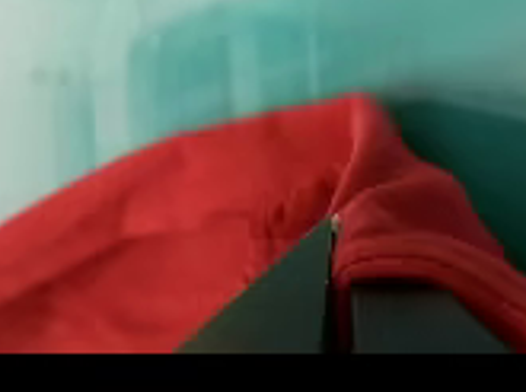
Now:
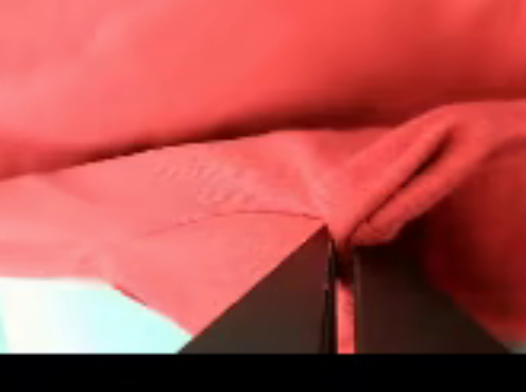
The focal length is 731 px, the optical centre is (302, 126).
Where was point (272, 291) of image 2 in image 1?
on the gripper
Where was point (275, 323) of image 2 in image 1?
on the gripper
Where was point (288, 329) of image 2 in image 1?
on the gripper
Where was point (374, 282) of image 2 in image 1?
on the gripper
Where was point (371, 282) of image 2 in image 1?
on the gripper
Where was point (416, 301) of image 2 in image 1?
on the gripper
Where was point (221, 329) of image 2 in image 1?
on the gripper
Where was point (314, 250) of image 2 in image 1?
on the gripper
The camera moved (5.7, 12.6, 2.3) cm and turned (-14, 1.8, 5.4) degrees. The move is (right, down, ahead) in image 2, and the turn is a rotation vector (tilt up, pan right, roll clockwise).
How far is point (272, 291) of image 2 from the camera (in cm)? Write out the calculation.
Same point in image 1: it moves with the camera, so can't triangulate
Depth ~ 12.4 cm
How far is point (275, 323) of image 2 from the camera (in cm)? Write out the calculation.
Same point in image 1: it moves with the camera, so can't triangulate
Depth ~ 11.2 cm
